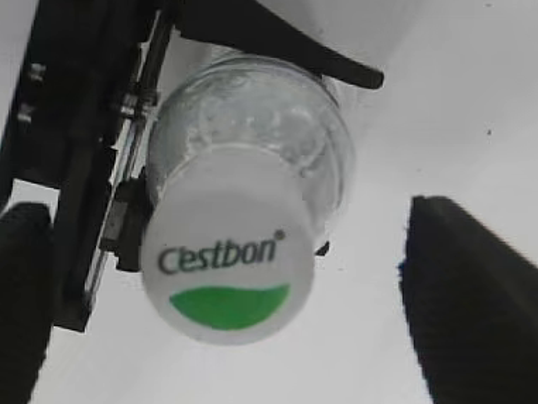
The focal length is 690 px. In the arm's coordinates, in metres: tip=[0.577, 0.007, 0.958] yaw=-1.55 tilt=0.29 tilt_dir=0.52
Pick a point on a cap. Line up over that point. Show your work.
Cap: pixel (228, 271)
Going straight down, the gripper lands at: (231, 252)
Gap right in the image ≈ -0.001 m
Gap up in the image ≈ -0.004 m
Image right, in the arm's axes = (cos(yaw), sin(yaw)) = (cos(-1.55), sin(-1.55)) = (0.021, -1.000)
Image up, in the arm's axes = (-sin(yaw), cos(yaw)) = (1.000, 0.021)
Move = gap right × image right + gap up × image up = -0.001 × (0.021, -1.000) + (-0.004) × (1.000, 0.021) = (-0.004, 0.001) m
Goal = tip + move = (0.577, 0.007) + (-0.004, 0.001) = (0.573, 0.008) m
Distance to move = √((-0.004)² + 0.001²) = 0.004 m
Lined up before moving (within 0.02 m)? 0.004 < 0.02, so yes
